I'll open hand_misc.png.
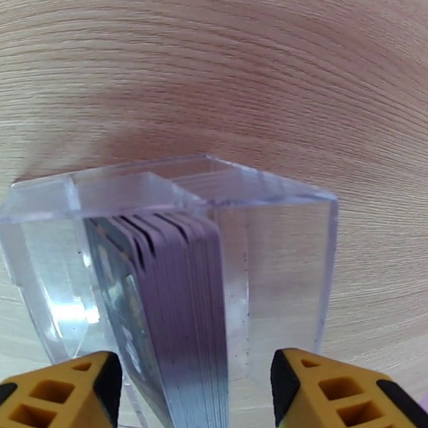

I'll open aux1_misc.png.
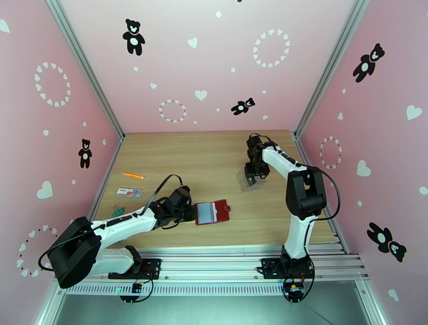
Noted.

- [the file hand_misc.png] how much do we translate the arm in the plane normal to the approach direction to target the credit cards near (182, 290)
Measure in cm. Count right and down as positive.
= (-0.5, -3.4)
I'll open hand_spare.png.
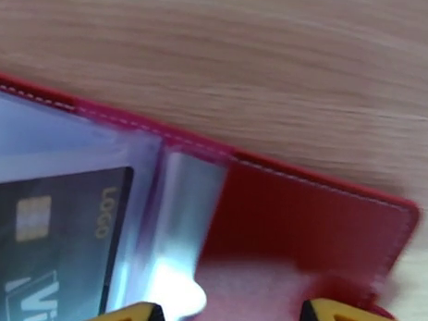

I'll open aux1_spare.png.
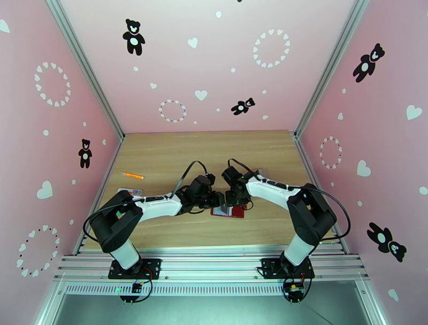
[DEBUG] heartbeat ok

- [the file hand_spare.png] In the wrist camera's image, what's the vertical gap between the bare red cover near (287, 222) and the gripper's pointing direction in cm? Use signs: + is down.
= -1.2
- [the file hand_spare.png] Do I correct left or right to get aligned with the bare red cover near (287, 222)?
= right
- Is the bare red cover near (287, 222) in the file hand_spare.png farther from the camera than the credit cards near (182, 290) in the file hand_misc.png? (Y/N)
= Y
